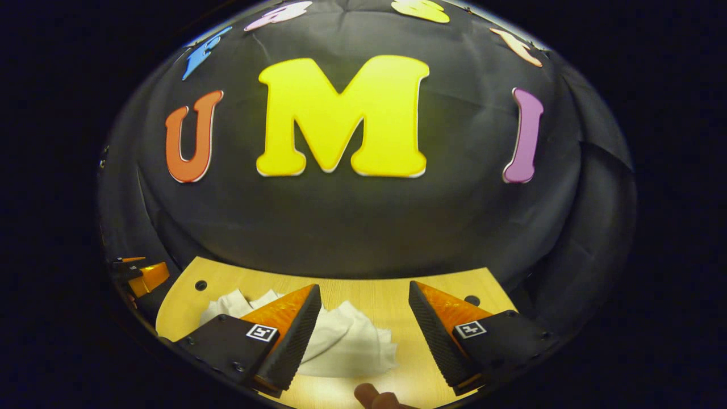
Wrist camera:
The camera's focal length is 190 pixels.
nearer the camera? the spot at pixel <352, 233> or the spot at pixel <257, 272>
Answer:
the spot at pixel <352, 233>
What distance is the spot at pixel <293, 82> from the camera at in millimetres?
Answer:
262 millimeters
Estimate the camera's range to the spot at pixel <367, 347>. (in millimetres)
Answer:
298 millimeters
